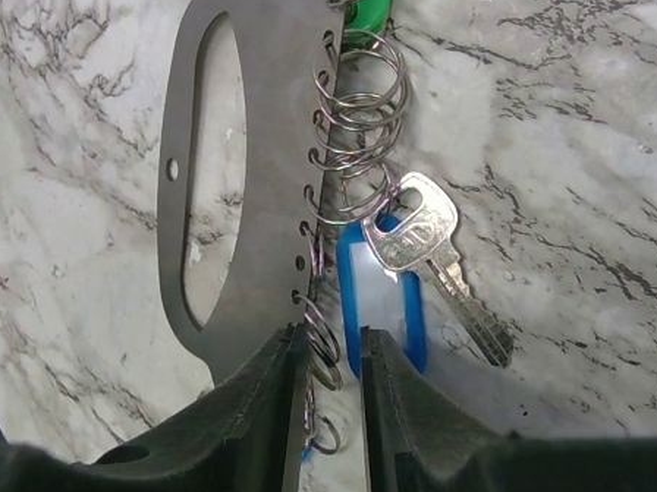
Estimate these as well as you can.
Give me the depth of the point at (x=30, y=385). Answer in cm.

28.8 cm.

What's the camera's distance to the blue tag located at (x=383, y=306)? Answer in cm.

15.4 cm.

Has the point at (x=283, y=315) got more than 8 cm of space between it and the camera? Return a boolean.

True

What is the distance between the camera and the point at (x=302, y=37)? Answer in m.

0.156 m.

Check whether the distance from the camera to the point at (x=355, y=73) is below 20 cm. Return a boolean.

True

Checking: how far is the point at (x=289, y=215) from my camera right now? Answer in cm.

16.6 cm.

